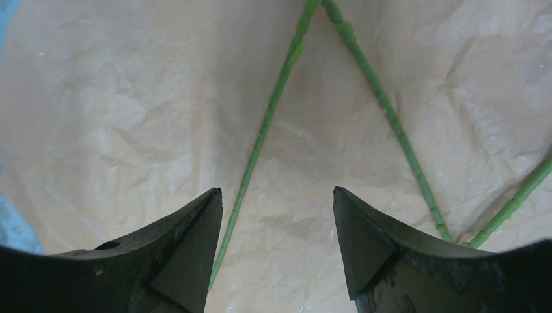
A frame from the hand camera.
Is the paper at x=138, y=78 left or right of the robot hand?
My answer: left.

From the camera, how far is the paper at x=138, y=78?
Maybe 17.2 cm.

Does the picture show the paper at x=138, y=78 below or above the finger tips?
The paper at x=138, y=78 appears above the finger tips in the picture.

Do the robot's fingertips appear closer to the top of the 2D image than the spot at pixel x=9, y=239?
Yes.

